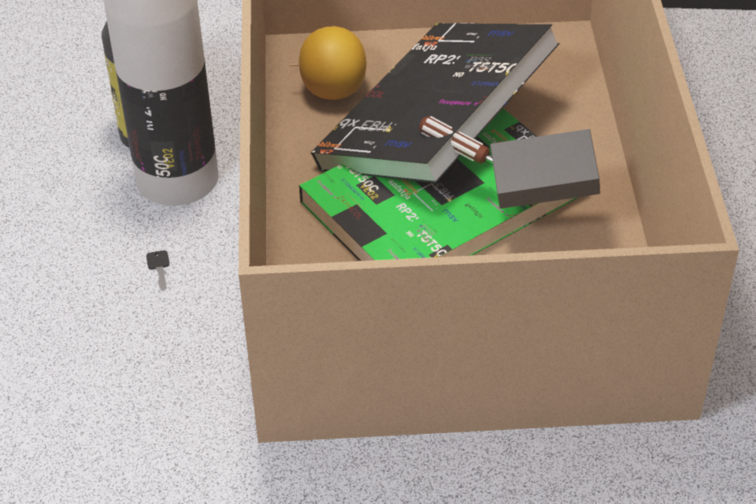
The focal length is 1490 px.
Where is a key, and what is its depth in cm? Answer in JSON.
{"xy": [158, 265], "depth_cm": 148.7}
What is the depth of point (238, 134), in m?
1.629
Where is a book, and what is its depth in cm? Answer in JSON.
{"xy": [441, 89], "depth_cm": 156.2}
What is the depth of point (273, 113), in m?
1.647
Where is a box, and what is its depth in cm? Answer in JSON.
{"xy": [545, 168], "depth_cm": 144.0}
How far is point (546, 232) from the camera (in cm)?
151.3
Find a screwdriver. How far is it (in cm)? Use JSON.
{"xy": [457, 141], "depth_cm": 148.1}
